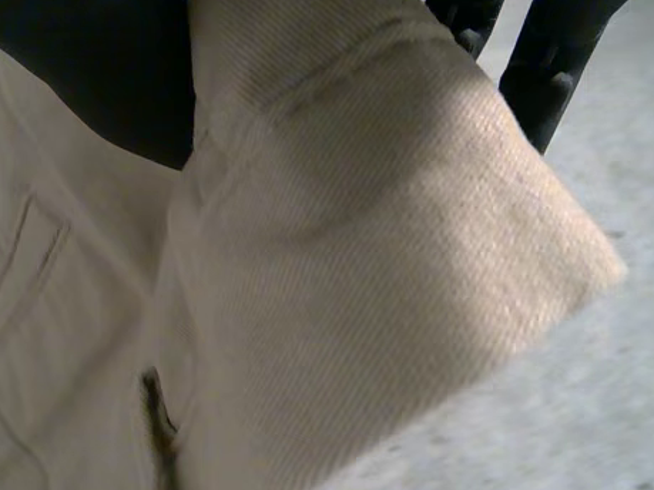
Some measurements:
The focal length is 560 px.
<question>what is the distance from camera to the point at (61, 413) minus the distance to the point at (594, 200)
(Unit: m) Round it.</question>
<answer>Roughly -0.32 meters</answer>
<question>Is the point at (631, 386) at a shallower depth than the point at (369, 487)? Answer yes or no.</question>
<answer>No</answer>
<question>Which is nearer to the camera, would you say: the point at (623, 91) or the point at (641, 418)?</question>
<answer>The point at (641, 418)</answer>
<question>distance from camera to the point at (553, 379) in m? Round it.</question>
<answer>Roughly 0.63 meters</answer>
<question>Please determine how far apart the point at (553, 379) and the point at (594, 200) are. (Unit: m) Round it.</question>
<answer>Roughly 0.29 meters</answer>
